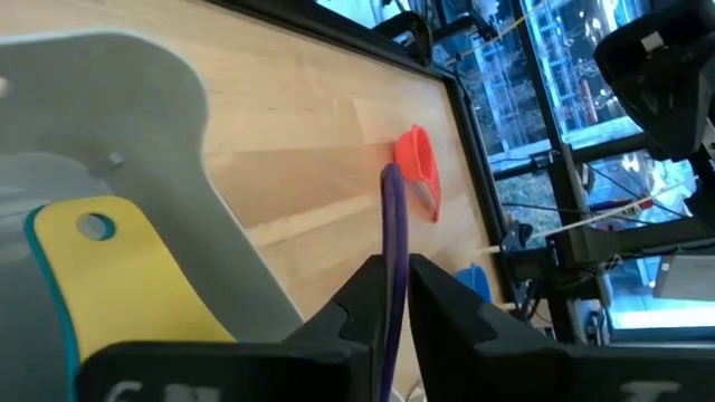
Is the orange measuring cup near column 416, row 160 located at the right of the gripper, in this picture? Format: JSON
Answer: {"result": true}
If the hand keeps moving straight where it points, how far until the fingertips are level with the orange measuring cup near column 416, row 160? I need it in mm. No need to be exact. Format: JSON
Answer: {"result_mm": 276}
